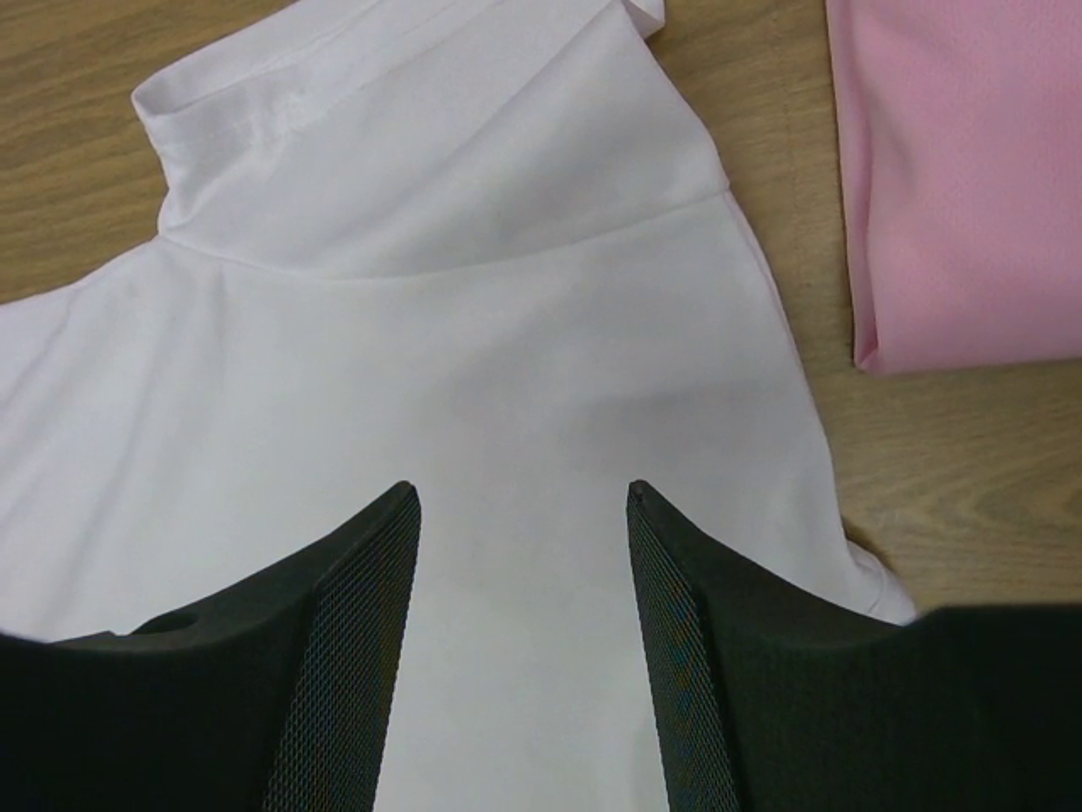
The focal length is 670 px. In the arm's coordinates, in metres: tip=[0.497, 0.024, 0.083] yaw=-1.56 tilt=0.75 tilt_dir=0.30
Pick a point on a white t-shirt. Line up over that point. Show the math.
White t-shirt: at (457, 263)
Where the gripper would land: (579, 440)
Offset right in the image ≈ -0.037 m
Offset up in the image ≈ 0.056 m
Image right, in the arm's axes = (cos(yaw), sin(yaw)) = (cos(-1.56), sin(-1.56)) = (0.011, -1.000)
Image up, in the arm's axes = (-sin(yaw), cos(yaw)) = (1.000, 0.011)
Move = offset right · image right + offset up · image up = -0.037 · (0.011, -1.000) + 0.056 · (1.000, 0.011) = (0.056, 0.038) m
New position = tip + move = (0.497, 0.024) + (0.056, 0.038) = (0.553, 0.062) m
Length of the move = √(0.056² + 0.038²) = 0.068 m
Lined up before moving (within 0.02 m)? 0.068 ≥ 0.02, so no
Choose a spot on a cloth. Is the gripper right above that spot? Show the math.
Cloth: at (959, 93)
Where the gripper would land: (579, 440)
Offset right in the image ≈ 0.093 m
Offset up in the image ≈ 0.088 m
Image right, in the arm's axes = (cos(yaw), sin(yaw)) = (cos(-1.56), sin(-1.56)) = (0.011, -1.000)
Image up, in the arm's axes = (-sin(yaw), cos(yaw)) = (1.000, 0.011)
Move = offset right · image right + offset up · image up = 0.093 · (0.011, -1.000) + 0.088 · (1.000, 0.011) = (0.089, -0.092) m
New position = tip + move = (0.497, 0.024) + (0.089, -0.092) = (0.586, -0.068) m
Length of the move = √(0.089² + (-0.092)²) = 0.128 m
Lined up (within 0.02 m)? 0.128 ≥ 0.02, so no
